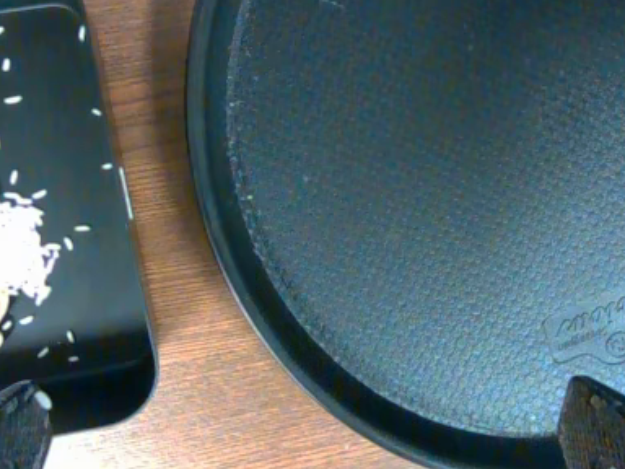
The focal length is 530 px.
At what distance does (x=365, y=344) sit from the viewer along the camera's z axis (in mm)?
262

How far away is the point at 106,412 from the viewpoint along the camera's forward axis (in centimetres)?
22.1

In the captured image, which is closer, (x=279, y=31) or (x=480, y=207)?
(x=279, y=31)

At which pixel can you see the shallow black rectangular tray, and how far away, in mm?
(104, 173), 238 mm

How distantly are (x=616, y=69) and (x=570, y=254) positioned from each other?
0.093 metres

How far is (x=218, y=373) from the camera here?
26.1cm

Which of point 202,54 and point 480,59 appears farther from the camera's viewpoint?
point 480,59

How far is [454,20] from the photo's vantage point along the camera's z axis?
24.2cm

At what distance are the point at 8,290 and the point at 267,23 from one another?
169 millimetres

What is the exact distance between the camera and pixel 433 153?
0.824 ft

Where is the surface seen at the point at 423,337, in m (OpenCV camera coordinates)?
(0.055, 0.051, 0.264)

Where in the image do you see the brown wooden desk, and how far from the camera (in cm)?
(179, 403), 26.1 cm

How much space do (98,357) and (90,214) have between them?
0.224 ft

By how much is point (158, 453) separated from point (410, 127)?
7.96 inches

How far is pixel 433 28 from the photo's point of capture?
242mm

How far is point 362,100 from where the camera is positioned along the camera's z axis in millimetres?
244

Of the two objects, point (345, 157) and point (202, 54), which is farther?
point (345, 157)

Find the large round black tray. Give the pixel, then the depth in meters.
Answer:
[471,173], 0.254 meters

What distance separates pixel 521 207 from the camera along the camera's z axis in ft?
0.851

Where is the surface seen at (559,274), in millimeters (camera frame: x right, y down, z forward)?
(124, 20, 267)
